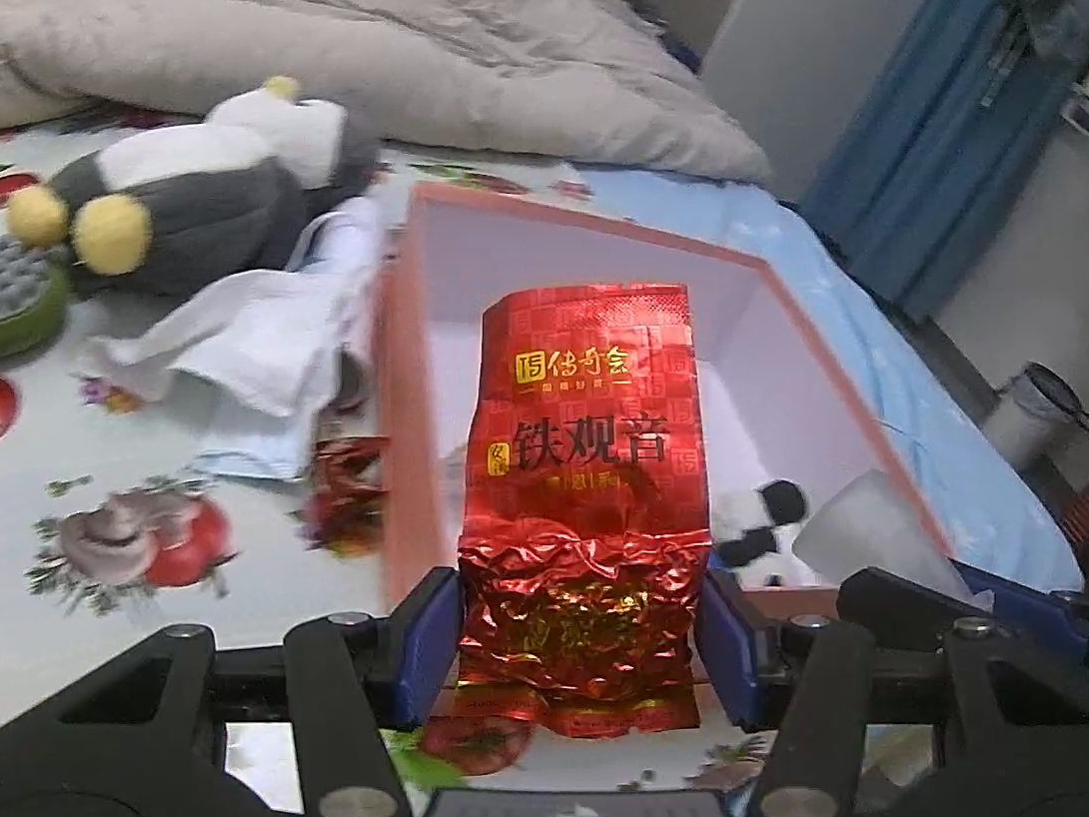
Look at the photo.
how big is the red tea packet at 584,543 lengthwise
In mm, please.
99 millimetres
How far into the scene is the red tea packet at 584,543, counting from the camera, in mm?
149 millimetres
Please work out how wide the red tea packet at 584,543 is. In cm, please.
5.0 centimetres
